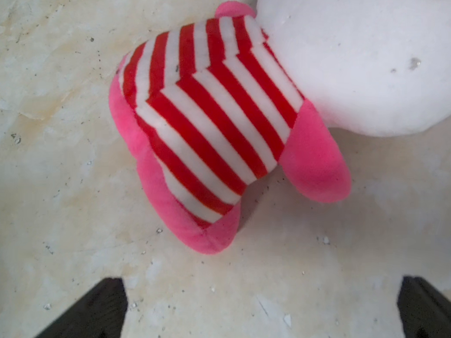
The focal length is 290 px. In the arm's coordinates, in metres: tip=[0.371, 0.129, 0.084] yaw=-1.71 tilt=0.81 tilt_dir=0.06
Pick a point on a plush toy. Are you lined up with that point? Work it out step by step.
Plush toy: at (392, 17)
Spot straight below the gripper: (278, 270)
Offset right in the picture ≈ 0.052 m
Offset up in the picture ≈ 0.088 m
Picture right, in the arm's axes = (cos(yaw), sin(yaw)) = (cos(-1.71), sin(-1.71)) = (-0.139, -0.990)
Picture up, in the arm's axes = (-sin(yaw), cos(yaw)) = (0.990, -0.139)
Move = offset right × picture right + offset up × picture up = 0.052 × (-0.139, -0.990) + 0.088 × (0.990, -0.139) = (0.080, -0.064) m
New position = tip + move = (0.371, 0.129) + (0.080, -0.064) = (0.451, 0.065) m
Distance to move = √(0.080² + (-0.064)²) = 0.102 m
Lined up (within 0.02 m)? 0.102 ≥ 0.02, so no
